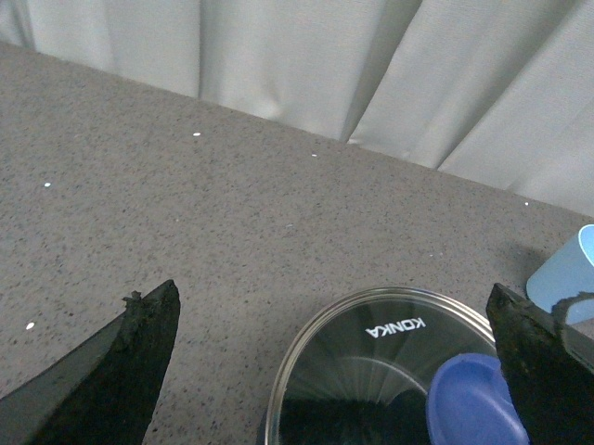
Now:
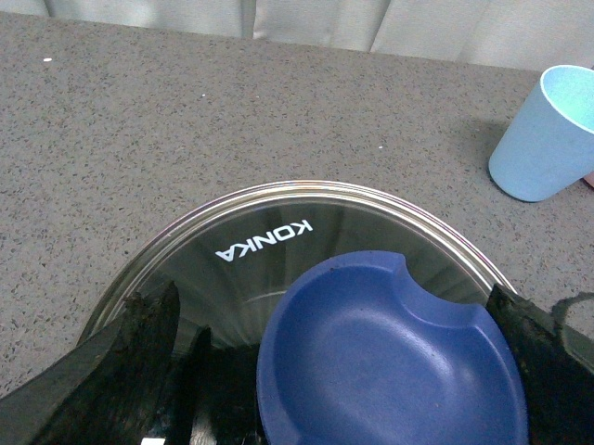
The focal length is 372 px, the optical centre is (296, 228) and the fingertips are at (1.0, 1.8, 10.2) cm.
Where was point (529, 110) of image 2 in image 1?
[567, 255]
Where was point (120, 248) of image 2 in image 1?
[242, 297]
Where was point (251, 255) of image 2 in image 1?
[388, 336]
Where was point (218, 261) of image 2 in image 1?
[367, 336]
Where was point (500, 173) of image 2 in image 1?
[535, 295]
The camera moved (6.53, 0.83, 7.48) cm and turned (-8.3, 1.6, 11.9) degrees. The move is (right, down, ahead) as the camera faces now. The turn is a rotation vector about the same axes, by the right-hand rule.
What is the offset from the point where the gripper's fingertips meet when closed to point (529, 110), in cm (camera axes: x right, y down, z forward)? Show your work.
In image 1: (567, 255)
Lens distortion: small
Corrected for the turn = (567, 255) rotated by (8.3, -1.6, -11.9) degrees = (548, 146)
Parallax in y = 146 - 110 = 36 px
Pixels from centre = 146 - 228 = -82 px
Depth = (focal length * move down - pixels from centre * move ahead) / parallax = (372 * 0.83 - (-82) * 7.48) / 36 = (308.76 - (-613.36)) / 36 = 922.12 / 36 = 25.6 cm
Right of the camera ~ 16.2 cm
Down from the camera ~ -8.3 cm
Offset = (right, down, depth) - fingertips = (16.2, -8.3, 25.6) - (1.0, 1.8, 10.2) = (15.2, -10.1, 15.4) cm
If I closed now, would that point be between the fingertips? no
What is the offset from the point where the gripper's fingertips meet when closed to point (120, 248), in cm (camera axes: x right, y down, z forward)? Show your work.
In image 1: (242, 297)
Lens distortion: small
Corrected for the turn = (242, 297) rotated by (8.3, -1.6, -11.9) degrees = (242, 253)
Parallax in x = 242 - 120 = 122 px
Pixels from centre = 242 - 296 = -54 px
Depth = (focal length * move right - pixels from centre * move ahead) / parallax = (372 * 6.53 - (-54) * 7.48) / 122 = (2429.16 - (-403.92)) / 122 = 2833.08 / 122 = 23.2 cm
Right of the camera = (x - centre x) * depth / focal length = (120 - 296) * 23.2 / 372 = -11.0 cm
Down from the camera = (y - centre y) * depth / focal length = (248 - 228) * 23.2 / 372 = 1.2 cm
Offset = (right, down, depth) - fingertips = (-11.0, 1.2, 23.2) - (1.0, 1.8, 10.2) = (-12.0, -0.6, 13.0) cm
If I closed now, would that point be between the fingertips? no
